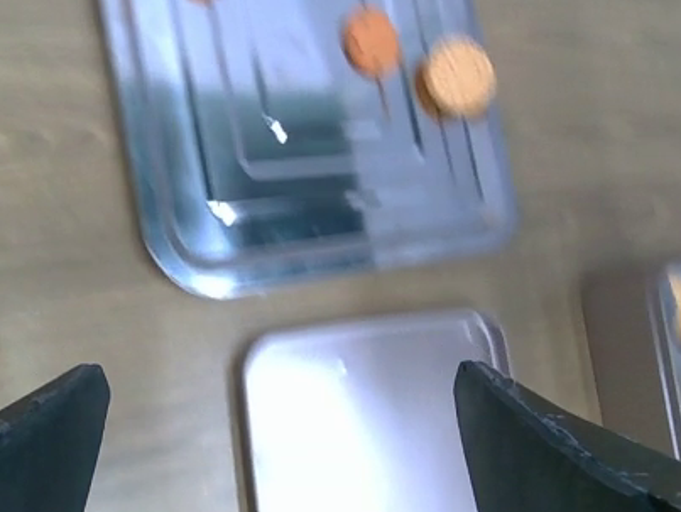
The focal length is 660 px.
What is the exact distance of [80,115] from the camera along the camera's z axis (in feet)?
1.089

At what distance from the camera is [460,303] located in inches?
17.32

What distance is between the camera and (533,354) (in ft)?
1.527

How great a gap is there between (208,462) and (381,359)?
0.400ft

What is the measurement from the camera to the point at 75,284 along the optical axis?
1.036ft

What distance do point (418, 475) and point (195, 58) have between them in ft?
0.912

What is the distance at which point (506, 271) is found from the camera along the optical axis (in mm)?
465

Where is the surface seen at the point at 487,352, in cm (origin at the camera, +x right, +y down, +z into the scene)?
(9.7, 6.4, 44.4)

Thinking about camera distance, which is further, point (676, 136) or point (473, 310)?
point (676, 136)

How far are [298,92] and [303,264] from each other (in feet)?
0.351

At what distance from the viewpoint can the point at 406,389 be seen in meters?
0.405

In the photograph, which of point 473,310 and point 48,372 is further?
point 473,310

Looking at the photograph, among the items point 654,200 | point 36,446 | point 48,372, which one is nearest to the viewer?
point 36,446

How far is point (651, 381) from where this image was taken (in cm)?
45.3

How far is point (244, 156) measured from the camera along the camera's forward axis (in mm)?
377

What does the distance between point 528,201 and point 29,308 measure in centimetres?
34.3

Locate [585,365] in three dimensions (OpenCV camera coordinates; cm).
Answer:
(17.7, 8.0, 49.0)

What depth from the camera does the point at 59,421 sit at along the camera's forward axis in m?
0.116

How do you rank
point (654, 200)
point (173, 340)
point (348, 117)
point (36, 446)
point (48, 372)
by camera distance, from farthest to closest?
1. point (654, 200)
2. point (348, 117)
3. point (173, 340)
4. point (48, 372)
5. point (36, 446)

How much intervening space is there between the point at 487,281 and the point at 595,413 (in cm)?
13.3

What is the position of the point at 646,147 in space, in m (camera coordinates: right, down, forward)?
(0.252, -0.089, 0.573)

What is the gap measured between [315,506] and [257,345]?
9.6cm

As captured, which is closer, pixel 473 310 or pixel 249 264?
pixel 249 264
